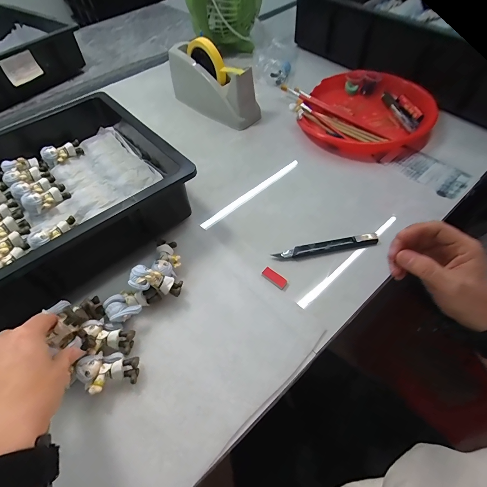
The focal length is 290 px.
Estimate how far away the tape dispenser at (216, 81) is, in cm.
59.3
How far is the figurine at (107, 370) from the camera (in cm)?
30.8
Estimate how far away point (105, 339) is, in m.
0.321
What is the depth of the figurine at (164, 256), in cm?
39.0
